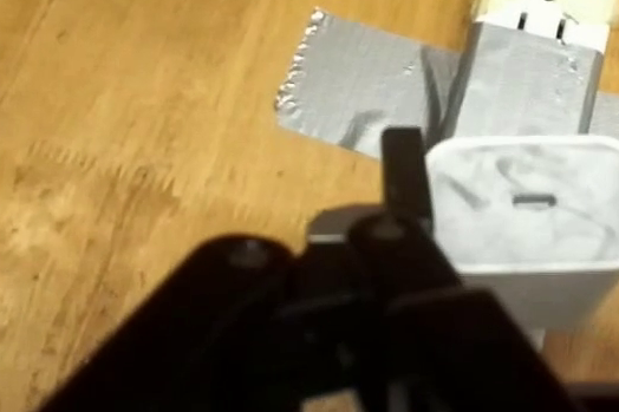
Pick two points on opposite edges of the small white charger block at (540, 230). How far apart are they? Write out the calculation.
True size: about 4.1 cm
Edges: (532, 136), (550, 329)
Size in pixels = sqrt((550 - 532)^2 + (329 - 136)^2) = 194 px
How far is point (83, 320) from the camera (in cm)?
27.9
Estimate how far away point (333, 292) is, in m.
0.118
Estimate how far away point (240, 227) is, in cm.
29.0
